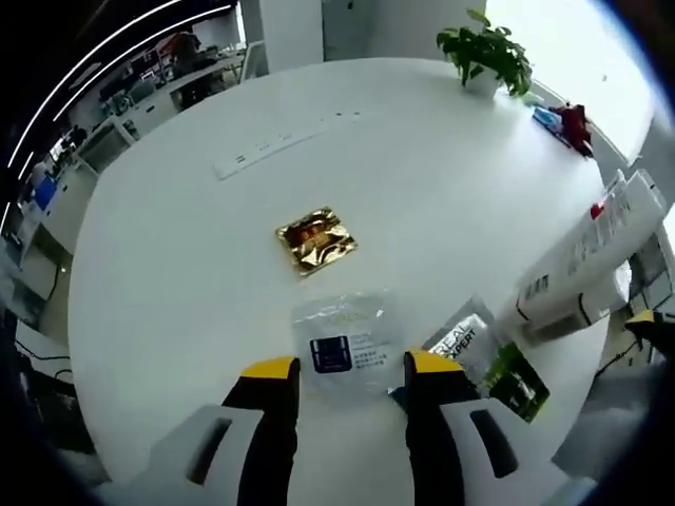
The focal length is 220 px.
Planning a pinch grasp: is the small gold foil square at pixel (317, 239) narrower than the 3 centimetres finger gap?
No
